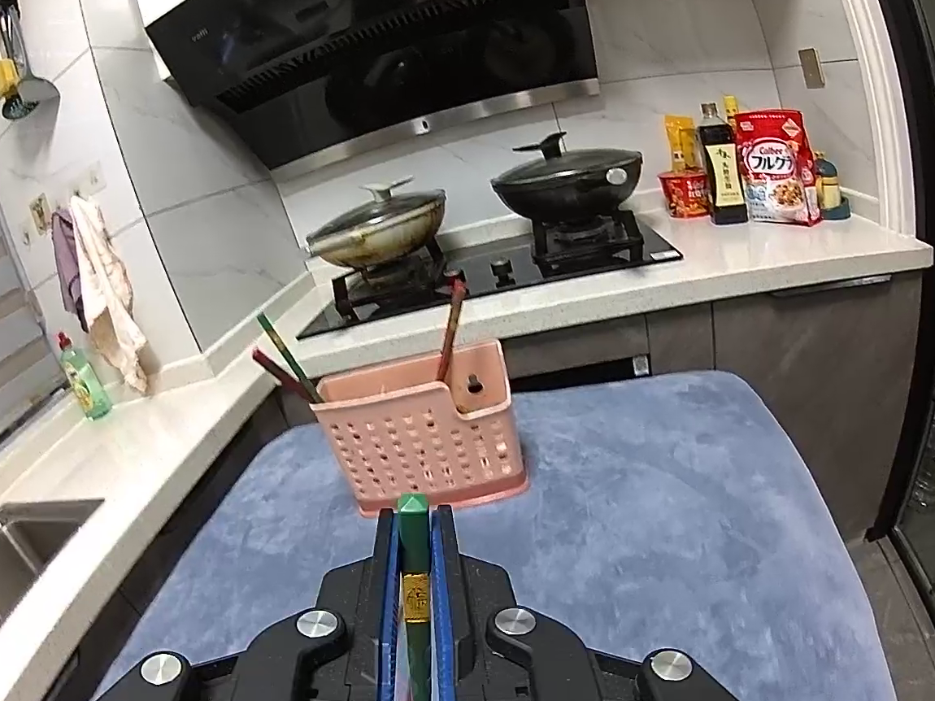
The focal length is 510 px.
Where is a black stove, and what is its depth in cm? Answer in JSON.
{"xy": [556, 252], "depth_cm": 96.2}
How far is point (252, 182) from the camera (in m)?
1.198
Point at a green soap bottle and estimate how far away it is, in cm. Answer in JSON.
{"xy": [90, 395], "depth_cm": 99.9}
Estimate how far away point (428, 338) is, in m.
0.830
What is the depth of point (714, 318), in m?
0.723
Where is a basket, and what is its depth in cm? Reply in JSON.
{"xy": [402, 432], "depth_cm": 47.2}
